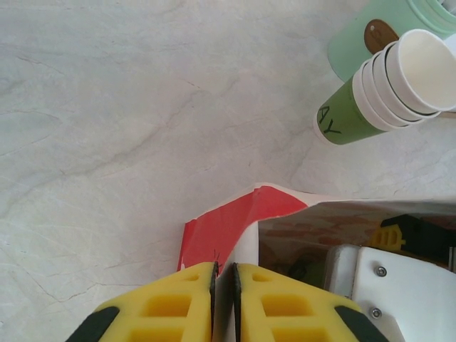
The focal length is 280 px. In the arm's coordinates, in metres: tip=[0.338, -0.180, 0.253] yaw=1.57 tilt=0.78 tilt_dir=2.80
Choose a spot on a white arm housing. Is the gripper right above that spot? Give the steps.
White arm housing: pixel (399, 285)
Where the gripper would land: (158, 259)
Offset right in the picture ≈ 0.097 m
Offset up in the picture ≈ -0.008 m
Picture right, in the arm's axes = (cos(yaw), sin(yaw)) = (cos(1.57), sin(1.57)) = (0.001, 1.000)
Picture up, in the arm's axes = (-sin(yaw), cos(yaw)) = (-1.000, 0.001)
Move = offset right × picture right + offset up × picture up = 0.097 × (0.001, 1.000) + (-0.008) × (-1.000, 0.001) = (0.008, 0.097) m
Target = tip + move = (0.338, -0.180) + (0.008, 0.097) = (0.346, -0.083) m
Length of the move = √(0.008² + 0.097²) = 0.097 m
Lined up (within 0.02 m)? 0.097 ≥ 0.02, so no
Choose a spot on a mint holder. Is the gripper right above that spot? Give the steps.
Mint holder: pixel (360, 43)
Where the gripper would land: (158, 259)
Offset right in the picture ≈ 0.254 m
Offset up in the picture ≈ 0.286 m
Picture right, in the arm's axes = (cos(yaw), sin(yaw)) = (cos(1.57), sin(1.57)) = (0.001, 1.000)
Picture up, in the arm's axes = (-sin(yaw), cos(yaw)) = (-1.000, 0.001)
Move = offset right × picture right + offset up × picture up = 0.254 × (0.001, 1.000) + 0.286 × (-1.000, 0.001) = (-0.286, 0.254) m
Target = tip + move = (0.338, -0.180) + (-0.286, 0.254) = (0.052, 0.074) m
Length of the move = √((-0.286)² + 0.254²) = 0.383 m
Lined up (within 0.02 m)? 0.383 ≥ 0.02, so no
